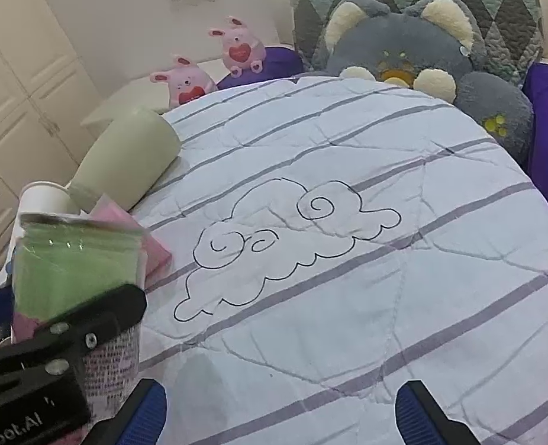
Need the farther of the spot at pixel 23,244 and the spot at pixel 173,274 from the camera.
spot at pixel 173,274

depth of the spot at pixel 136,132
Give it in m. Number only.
0.319

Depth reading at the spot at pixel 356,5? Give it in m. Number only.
0.765

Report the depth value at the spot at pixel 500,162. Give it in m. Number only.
0.239

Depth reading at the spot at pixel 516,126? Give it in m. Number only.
0.561

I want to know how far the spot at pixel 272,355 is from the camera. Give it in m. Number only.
0.185

